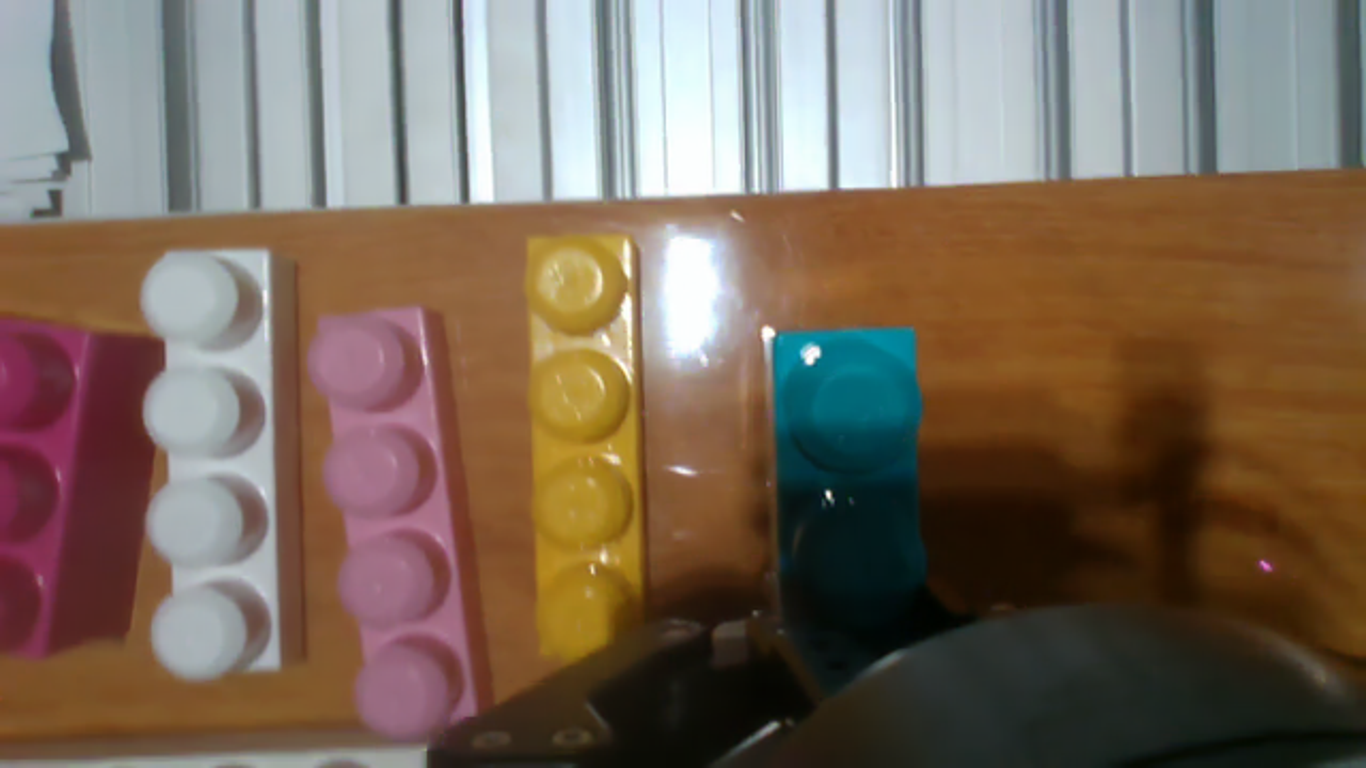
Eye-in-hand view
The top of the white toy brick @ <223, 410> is 39 mm above the tabletop.
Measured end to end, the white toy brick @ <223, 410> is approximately 116 mm.
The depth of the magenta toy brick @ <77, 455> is 266 mm.
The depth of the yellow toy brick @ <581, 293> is 262 mm.
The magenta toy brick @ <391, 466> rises 39 mm from the tabletop.
